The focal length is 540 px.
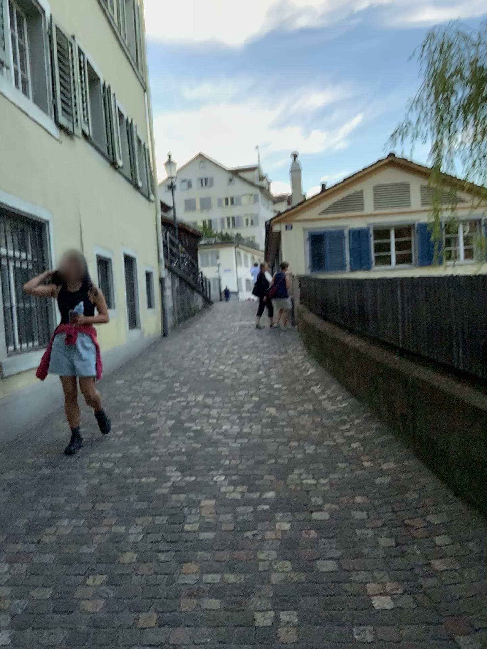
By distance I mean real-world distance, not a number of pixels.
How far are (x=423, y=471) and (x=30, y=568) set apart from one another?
253 cm

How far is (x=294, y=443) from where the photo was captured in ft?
15.0

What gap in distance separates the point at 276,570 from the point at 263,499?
2.70 feet

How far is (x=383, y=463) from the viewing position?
3973mm

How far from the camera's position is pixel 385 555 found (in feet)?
9.09

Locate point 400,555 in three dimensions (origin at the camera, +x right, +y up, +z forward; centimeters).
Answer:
(80, -121, 276)

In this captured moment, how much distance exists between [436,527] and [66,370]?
296 centimetres

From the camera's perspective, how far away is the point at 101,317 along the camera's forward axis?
462cm

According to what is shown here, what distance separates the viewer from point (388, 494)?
347cm

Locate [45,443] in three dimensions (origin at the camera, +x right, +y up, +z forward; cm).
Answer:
(-167, -107, 463)

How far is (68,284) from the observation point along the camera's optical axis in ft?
14.9

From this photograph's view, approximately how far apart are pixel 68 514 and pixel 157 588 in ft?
3.37

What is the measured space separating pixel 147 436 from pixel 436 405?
8.45 feet

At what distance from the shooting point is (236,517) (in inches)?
127

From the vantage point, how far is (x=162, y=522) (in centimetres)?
318

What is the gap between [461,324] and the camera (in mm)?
3303

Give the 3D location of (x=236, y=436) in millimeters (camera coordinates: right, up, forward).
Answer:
(-58, -1057, 4848)
